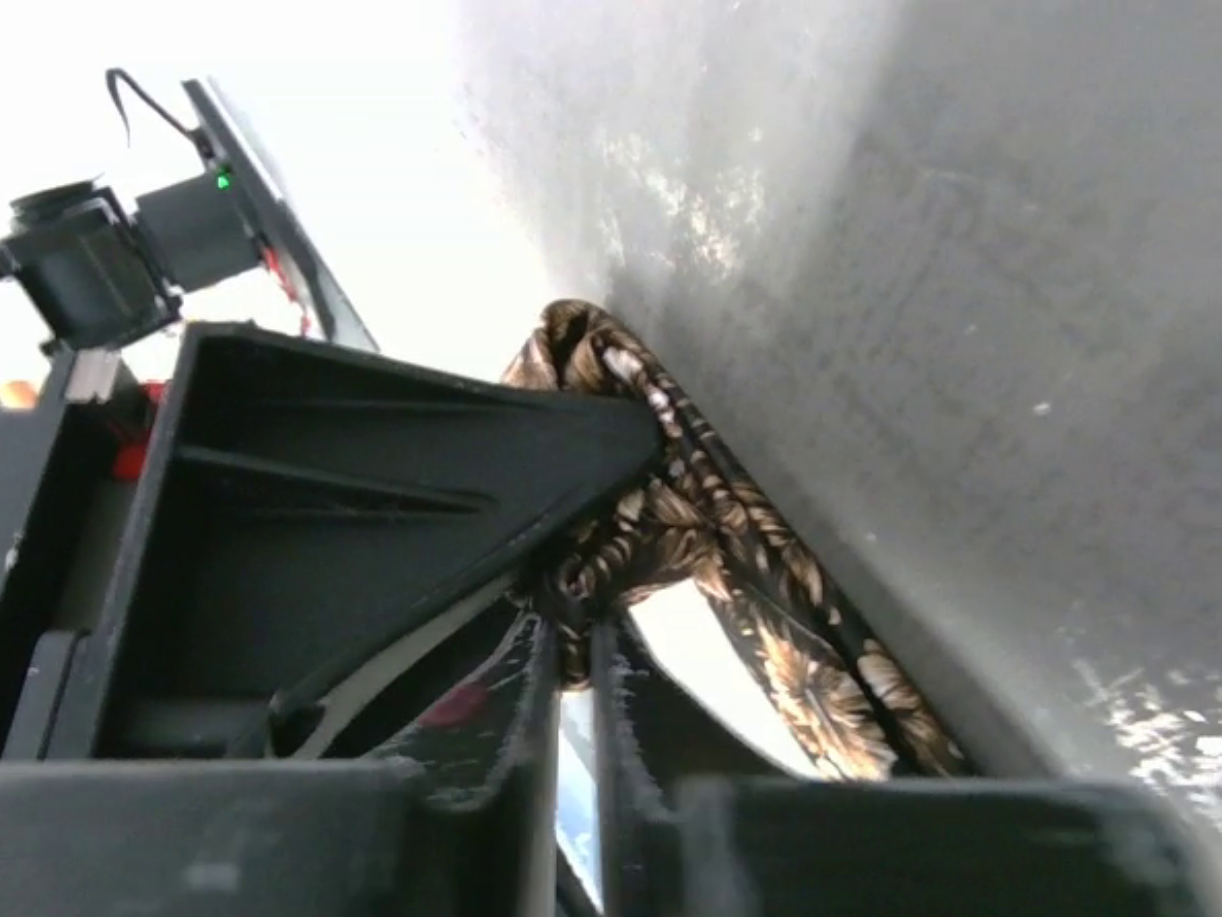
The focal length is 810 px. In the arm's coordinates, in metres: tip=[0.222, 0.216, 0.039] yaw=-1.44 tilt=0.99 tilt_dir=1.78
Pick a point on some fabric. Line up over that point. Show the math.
Fabric: pixel (697, 524)
Going straight down, the gripper lands at: (710, 534)
Gap right in the image ≈ 0.004 m
Gap up in the image ≈ 0.015 m
Image right, in the arm's axes = (cos(yaw), sin(yaw)) = (cos(-1.44), sin(-1.44)) = (0.130, -0.991)
Image up, in the arm's axes = (-sin(yaw), cos(yaw)) = (0.991, 0.130)
Move = gap right × image right + gap up × image up = 0.004 × (0.130, -0.991) + 0.015 × (0.991, 0.130) = (0.015, -0.002) m
New position = tip + move = (0.222, 0.216) + (0.015, -0.002) = (0.237, 0.214) m
Distance to move = √(0.015² + (-0.002)²) = 0.015 m
Lined up to begin with (within 0.02 m)? 0.015 < 0.02, so yes
